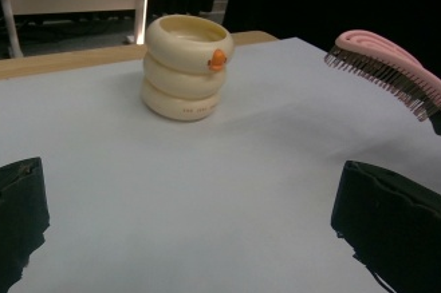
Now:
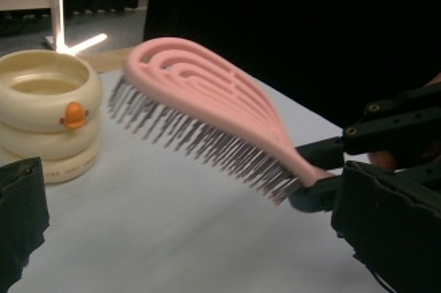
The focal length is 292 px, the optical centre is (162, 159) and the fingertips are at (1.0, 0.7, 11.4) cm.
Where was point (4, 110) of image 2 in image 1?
[165, 50]
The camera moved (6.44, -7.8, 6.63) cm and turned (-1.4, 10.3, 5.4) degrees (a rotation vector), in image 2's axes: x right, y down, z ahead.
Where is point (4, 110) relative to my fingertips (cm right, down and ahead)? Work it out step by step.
Match in image 1: (165, 50)
Lens distortion: small
Without the rotation = (165, 50) rotated by (1.4, -10.3, -5.4) degrees = (101, 42)
Parallax in x = 101 - 4 = 97 px
Pixels from centre = 101 - 162 = -61 px
Depth = (focal length * move right - pixels from centre * move ahead) / parallax = (292 * 6.44 - (-61) * 6.63) / 97 = (1880.48 - (-404.43)) / 97 = 2284.91 / 97 = 23.6 cm
Right of the camera = (x - centre x) * depth / focal length = (4 - 162) * 23.6 / 292 = -12.8 cm
Down from the camera = (y - centre y) * depth / focal length = (110 - 159) * 23.6 / 292 = -4.0 cm
From the fingertips = (right, down, depth) - fingertips = (-12.8, -4.0, 23.6) - (1.0, 0.7, 11.4) = (-13.8, -4.7, 12.2) cm
Between the fingers? no
